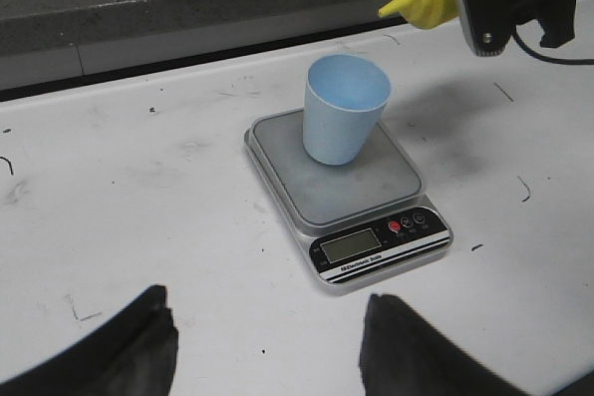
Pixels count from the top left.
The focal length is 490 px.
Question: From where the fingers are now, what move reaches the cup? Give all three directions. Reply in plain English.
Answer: 0.070 metres right, 0.019 metres up and 0.371 metres forward from the fingertips.

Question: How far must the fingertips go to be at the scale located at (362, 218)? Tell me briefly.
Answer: About 0.352 metres straight-line.

